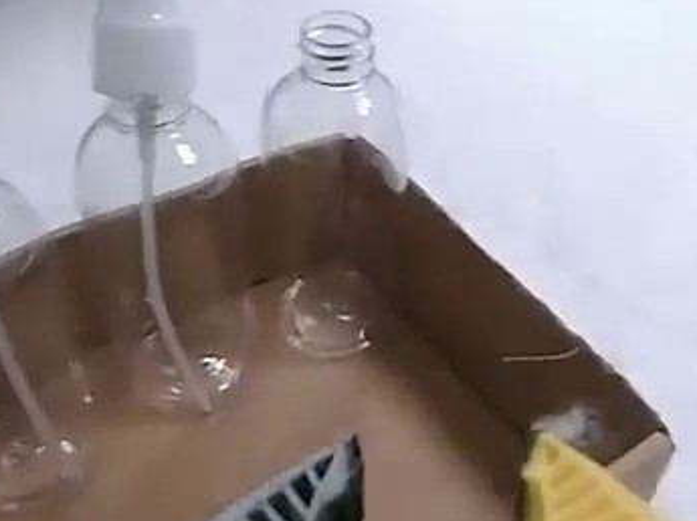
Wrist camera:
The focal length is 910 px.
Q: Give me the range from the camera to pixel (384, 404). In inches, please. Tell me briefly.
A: Its depth is about 13.6 in.
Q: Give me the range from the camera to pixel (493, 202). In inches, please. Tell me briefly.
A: Its depth is about 17.3 in.
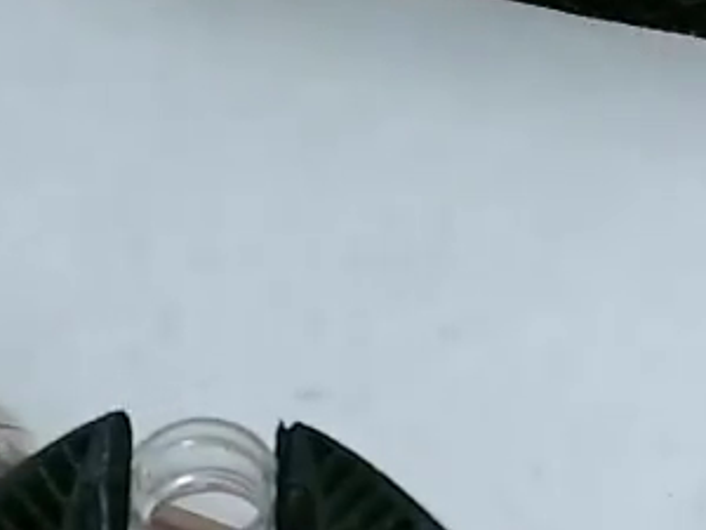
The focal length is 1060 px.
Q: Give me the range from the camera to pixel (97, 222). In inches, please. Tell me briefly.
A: Its depth is about 13.1 in.
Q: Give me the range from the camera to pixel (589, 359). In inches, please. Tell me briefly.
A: Its depth is about 12.2 in.
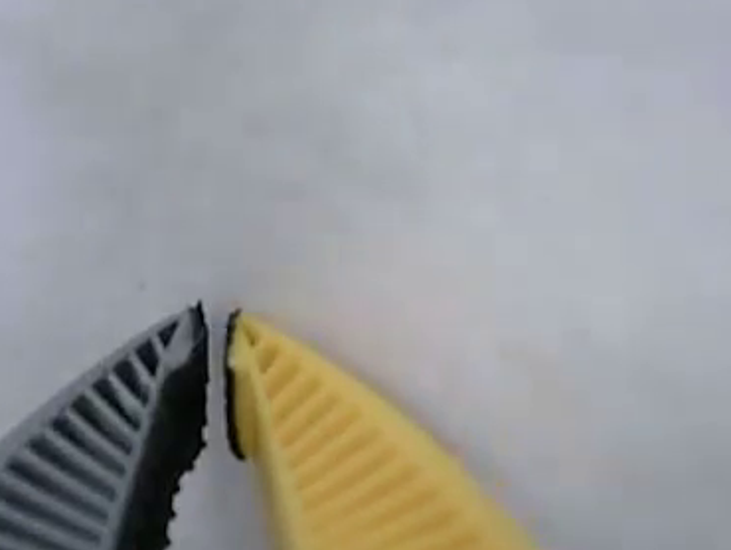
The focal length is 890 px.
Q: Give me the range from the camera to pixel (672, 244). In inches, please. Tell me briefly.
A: Its depth is about 4.3 in.
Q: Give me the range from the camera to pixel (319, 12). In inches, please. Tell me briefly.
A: Its depth is about 4.5 in.
